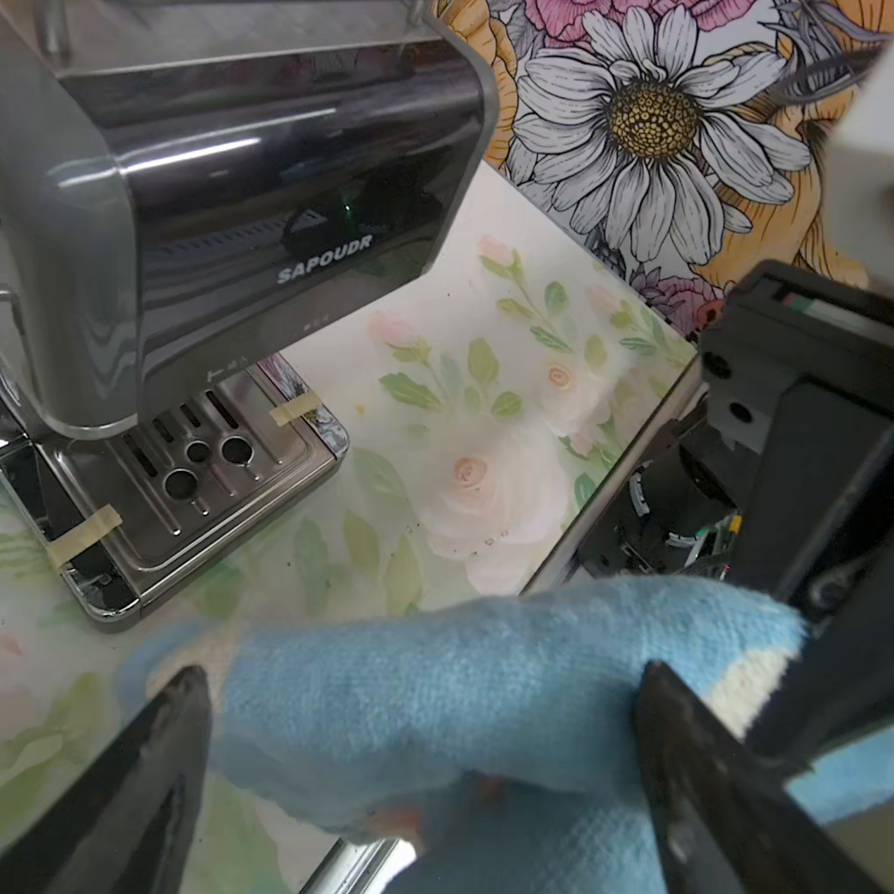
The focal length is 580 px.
The approach-axis offset between the TCP and the steel drip tray at (203, 469) is 0.214m.
From the hand's current position, the steel drip tray at (203, 469) is to the left.
